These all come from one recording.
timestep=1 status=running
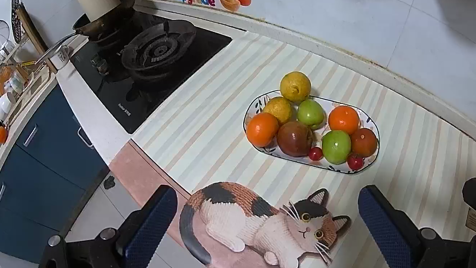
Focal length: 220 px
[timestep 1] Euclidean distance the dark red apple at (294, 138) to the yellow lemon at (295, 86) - 4.2 inches.
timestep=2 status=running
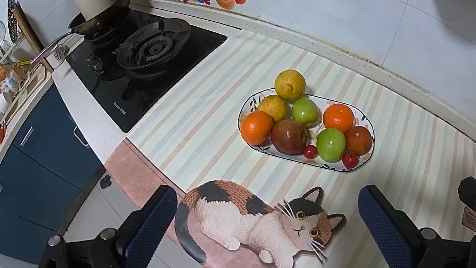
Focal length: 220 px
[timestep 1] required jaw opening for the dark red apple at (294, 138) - 2.6 inches.
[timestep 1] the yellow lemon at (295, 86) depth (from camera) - 16.6 inches.
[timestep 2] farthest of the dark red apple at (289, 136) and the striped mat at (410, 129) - The striped mat.
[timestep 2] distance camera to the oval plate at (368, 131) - 15.1 inches.
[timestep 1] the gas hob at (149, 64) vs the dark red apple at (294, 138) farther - The gas hob.
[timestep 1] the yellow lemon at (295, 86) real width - 2.5 inches.
